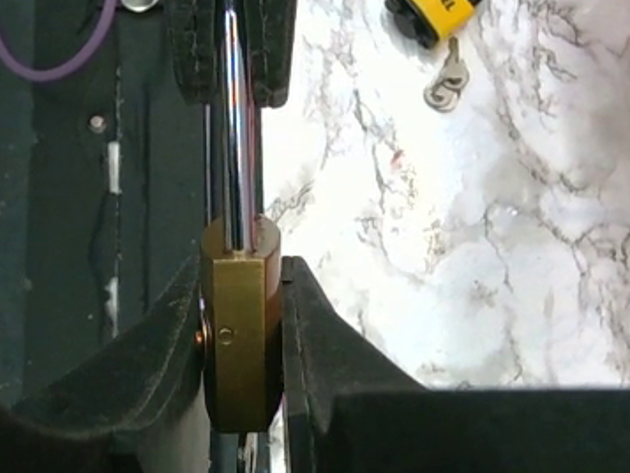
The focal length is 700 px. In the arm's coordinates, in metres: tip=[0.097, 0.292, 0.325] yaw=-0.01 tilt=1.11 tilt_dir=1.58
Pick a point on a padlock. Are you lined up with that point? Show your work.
Padlock: pixel (427, 4)
Going straight down, the gripper lands at: (249, 266)
Error right in the picture ≈ 0.095 m
Error up in the picture ≈ 0.202 m
Picture right, in the arm's axes = (cos(yaw), sin(yaw)) = (cos(-0.01), sin(-0.01)) = (1.000, -0.010)
Picture up, in the arm's axes = (-sin(yaw), cos(yaw)) = (0.010, 1.000)
Move = error right * picture right + error up * picture up = 0.095 * (1.000, -0.010) + 0.202 * (0.010, 1.000) = (0.097, 0.201) m
Target = tip + move = (0.097, 0.292) + (0.097, 0.201) = (0.194, 0.493) m
Distance to move = sqrt(0.097^2 + 0.201^2) = 0.223 m
Lined up (within 0.02 m)? 0.223 >= 0.02, so no
